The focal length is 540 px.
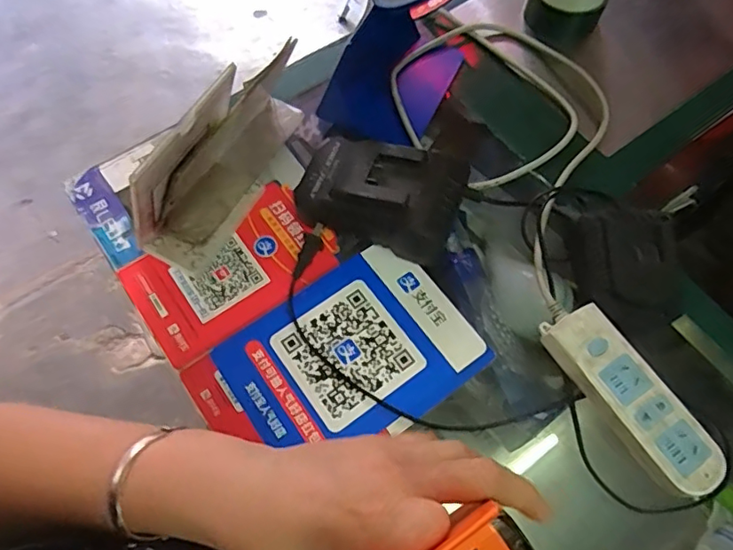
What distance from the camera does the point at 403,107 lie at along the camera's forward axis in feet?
1.954

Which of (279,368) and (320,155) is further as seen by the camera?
(320,155)

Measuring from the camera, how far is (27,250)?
1.574m

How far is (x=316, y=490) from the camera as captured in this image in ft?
0.779

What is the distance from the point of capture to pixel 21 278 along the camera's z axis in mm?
1518

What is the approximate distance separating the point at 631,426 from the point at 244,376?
1.059 ft

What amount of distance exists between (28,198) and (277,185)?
1426 mm

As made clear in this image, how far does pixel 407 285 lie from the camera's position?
0.516 m

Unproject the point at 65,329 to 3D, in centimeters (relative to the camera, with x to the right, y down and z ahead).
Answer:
(-80.4, 14.6, 144.9)

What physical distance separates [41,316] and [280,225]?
3.947ft

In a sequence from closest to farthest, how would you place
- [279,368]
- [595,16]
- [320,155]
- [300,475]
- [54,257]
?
1. [300,475]
2. [279,368]
3. [320,155]
4. [595,16]
5. [54,257]

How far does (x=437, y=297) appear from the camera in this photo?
510mm

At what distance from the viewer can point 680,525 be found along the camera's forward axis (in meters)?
0.665

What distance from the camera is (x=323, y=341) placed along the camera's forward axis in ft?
1.610

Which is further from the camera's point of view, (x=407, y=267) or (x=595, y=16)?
(x=595, y=16)

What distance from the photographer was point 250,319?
0.497 meters

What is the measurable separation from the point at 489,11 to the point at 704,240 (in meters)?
1.056

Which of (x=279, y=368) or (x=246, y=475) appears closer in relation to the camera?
(x=246, y=475)

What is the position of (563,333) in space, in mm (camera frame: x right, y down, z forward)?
(168, 50, 463)

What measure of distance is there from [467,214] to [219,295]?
392mm

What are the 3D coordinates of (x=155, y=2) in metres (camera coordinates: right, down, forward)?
(-0.768, -0.995, 1.979)

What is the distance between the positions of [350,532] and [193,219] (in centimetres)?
35.7

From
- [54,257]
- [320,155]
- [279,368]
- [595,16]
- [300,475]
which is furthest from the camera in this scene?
[54,257]
